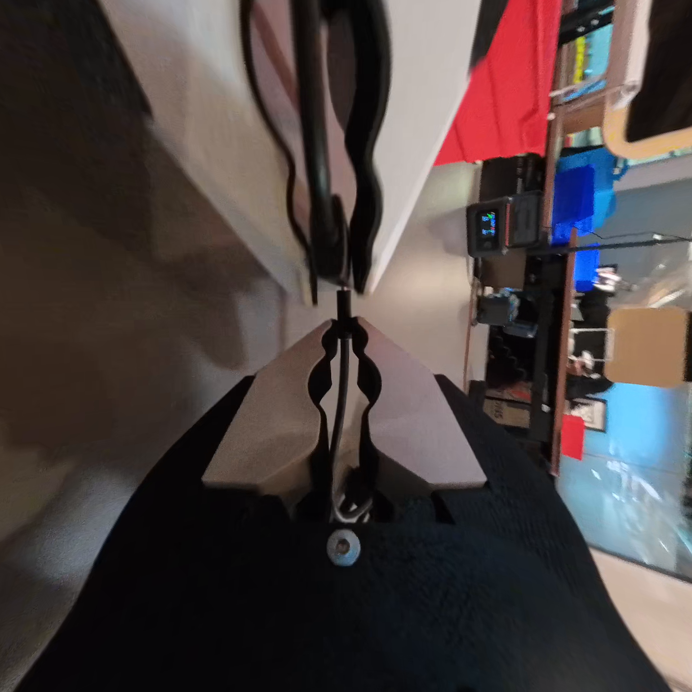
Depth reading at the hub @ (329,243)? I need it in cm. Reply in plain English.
Roughly 7.8 centimetres from the viewpoint.
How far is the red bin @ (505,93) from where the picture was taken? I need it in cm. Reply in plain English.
Estimated at 17.5 centimetres.
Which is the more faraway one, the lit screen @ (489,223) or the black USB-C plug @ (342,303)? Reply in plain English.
The lit screen is the more distant one.
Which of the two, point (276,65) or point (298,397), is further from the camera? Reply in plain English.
Point (276,65) is deeper.
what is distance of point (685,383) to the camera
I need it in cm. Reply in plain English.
270.6 centimetres from the camera.
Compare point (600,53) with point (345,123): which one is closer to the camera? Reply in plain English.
The closer one is point (345,123).
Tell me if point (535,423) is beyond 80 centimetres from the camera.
Yes
